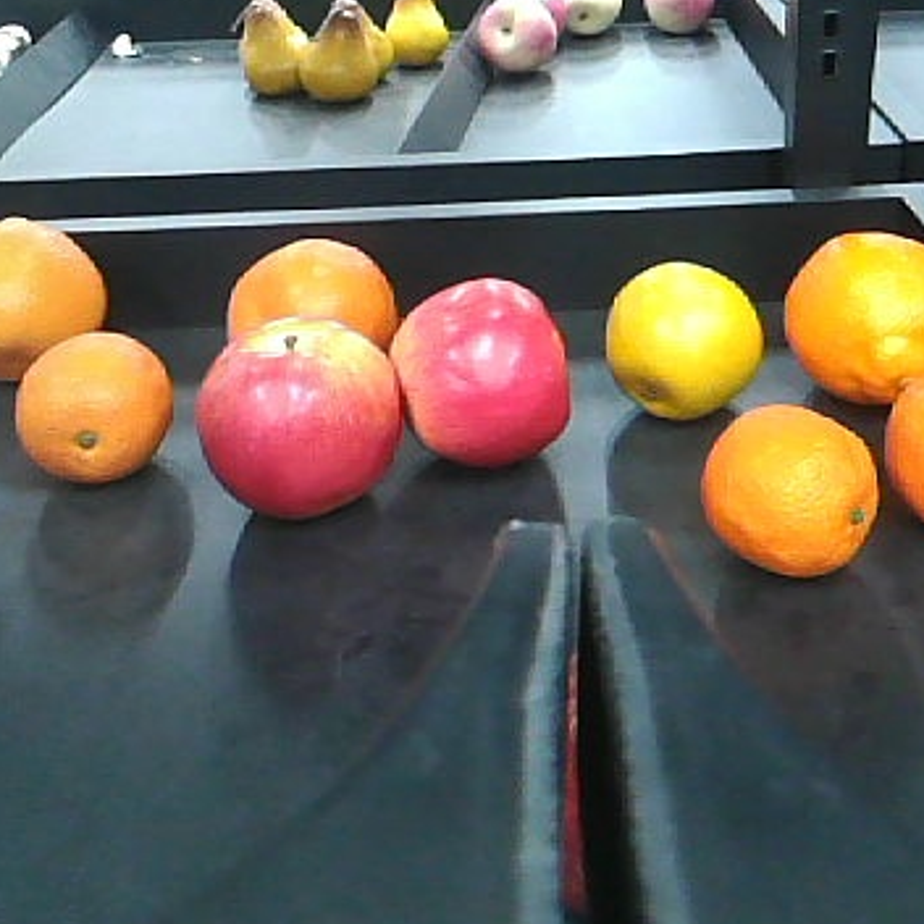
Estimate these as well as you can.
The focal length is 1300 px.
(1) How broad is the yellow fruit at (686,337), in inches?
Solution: 3.2 in.
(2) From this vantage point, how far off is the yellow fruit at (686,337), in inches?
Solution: 26.3 in.
